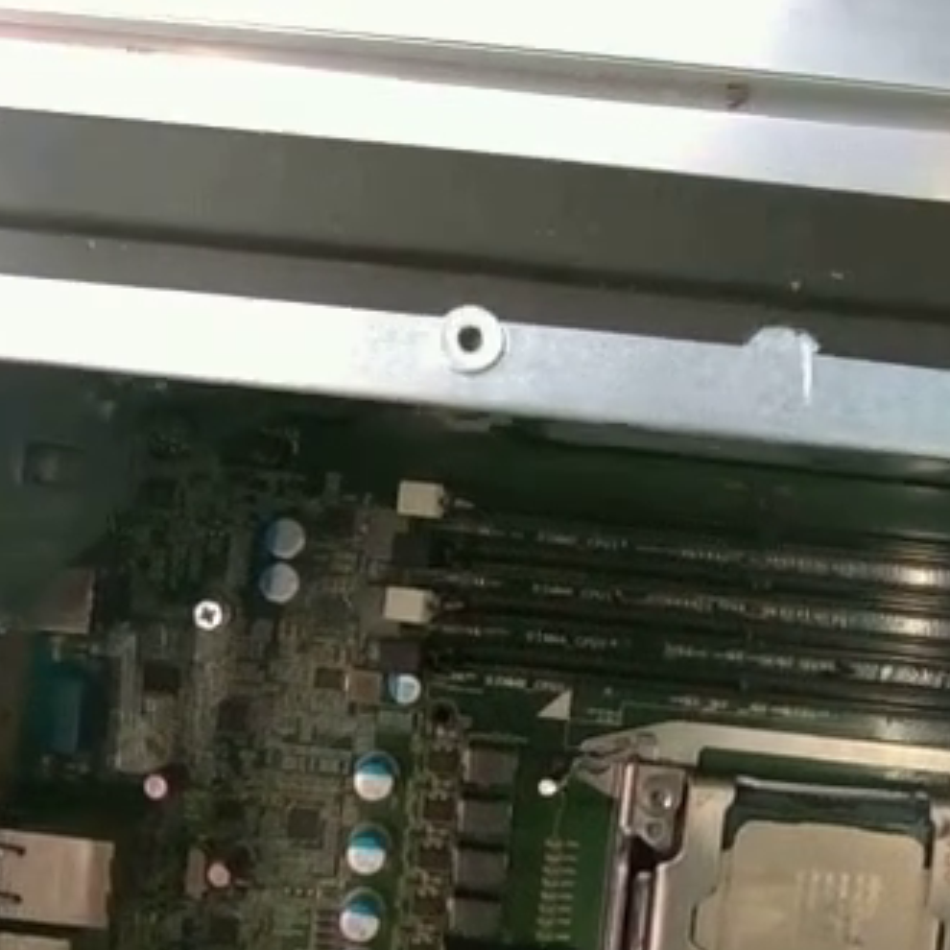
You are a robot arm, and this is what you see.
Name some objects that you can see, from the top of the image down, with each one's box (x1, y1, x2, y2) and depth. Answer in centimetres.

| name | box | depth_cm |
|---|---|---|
| blue silver capacitor | [262, 515, 308, 561] | 23.2 |
| blue silver capacitor | [351, 751, 397, 803] | 23.1 |
| blue silver capacitor | [345, 823, 392, 878] | 23.2 |
| blue silver capacitor | [337, 890, 386, 947] | 23.2 |

